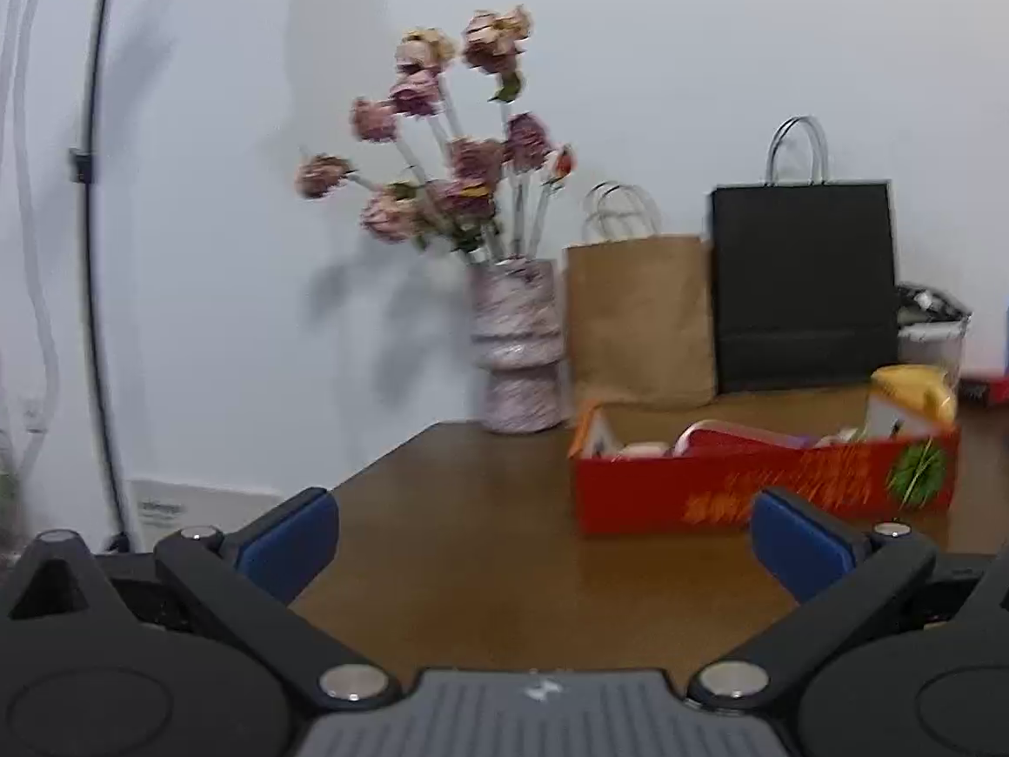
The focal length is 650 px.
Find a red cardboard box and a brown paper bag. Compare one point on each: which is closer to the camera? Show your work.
Red cardboard box: pixel (899, 472), depth ≈ 46.2 cm
Brown paper bag: pixel (638, 296), depth ≈ 89.8 cm
Depths: 46.2 < 89.8
Closer: red cardboard box
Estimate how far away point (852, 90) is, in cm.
86.5
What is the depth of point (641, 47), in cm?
92.2
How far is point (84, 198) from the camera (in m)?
0.750
